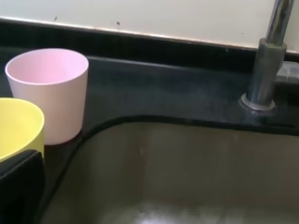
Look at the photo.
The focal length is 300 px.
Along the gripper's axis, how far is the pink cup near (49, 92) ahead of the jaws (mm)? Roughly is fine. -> 147
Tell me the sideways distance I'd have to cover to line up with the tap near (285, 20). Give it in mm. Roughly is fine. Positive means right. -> +104
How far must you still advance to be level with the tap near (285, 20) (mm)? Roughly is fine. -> 312
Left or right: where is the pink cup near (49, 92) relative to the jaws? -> left
